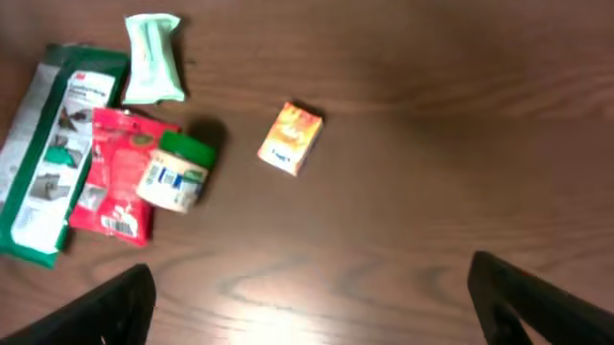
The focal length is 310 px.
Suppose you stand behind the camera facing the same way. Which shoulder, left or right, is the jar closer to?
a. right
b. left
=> b. left
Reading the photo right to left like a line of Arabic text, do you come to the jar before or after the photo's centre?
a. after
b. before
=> a. after
